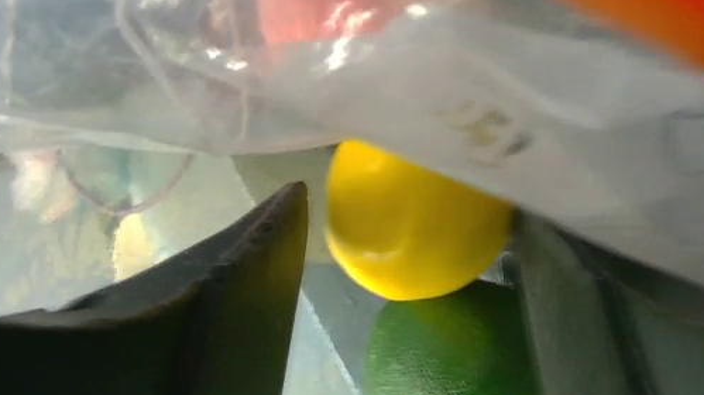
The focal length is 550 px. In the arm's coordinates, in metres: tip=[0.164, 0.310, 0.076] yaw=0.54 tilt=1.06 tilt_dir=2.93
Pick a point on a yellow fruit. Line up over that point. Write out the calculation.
Yellow fruit: at (422, 241)
Going straight down, the gripper lands at: (406, 199)
Error right in the picture ≈ 0.010 m
Error up in the picture ≈ -0.008 m
Picture right, in the arm's axes = (cos(yaw), sin(yaw)) = (cos(0.54), sin(0.54)) = (0.858, 0.514)
Picture up, in the arm's axes = (-sin(yaw), cos(yaw)) = (-0.514, 0.858)
Move = error right · picture right + error up · picture up = 0.010 · (0.858, 0.514) + (-0.008) · (-0.514, 0.858) = (0.013, -0.002) m
Goal = tip + move = (0.164, 0.310) + (0.013, -0.002) = (0.177, 0.308) m
Distance to move = √(0.013² + (-0.002)²) = 0.013 m
Lined up before moving (within 0.02 m)? 0.013 < 0.02, so yes
